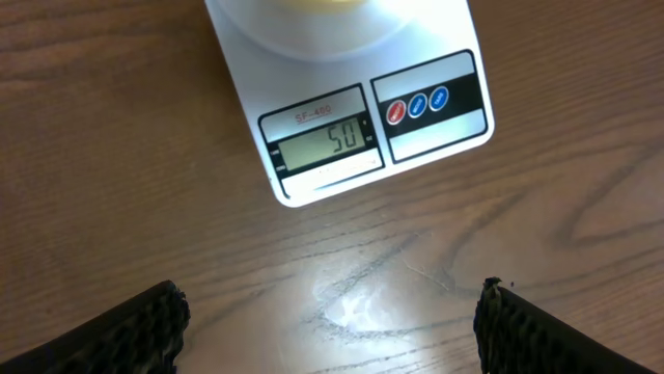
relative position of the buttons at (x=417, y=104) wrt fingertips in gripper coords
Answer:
2.1 inches to the right, 1.0 inches up, 5.6 inches forward
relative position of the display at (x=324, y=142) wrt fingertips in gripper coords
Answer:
0.2 inches to the left, 0.2 inches up, 5.1 inches forward
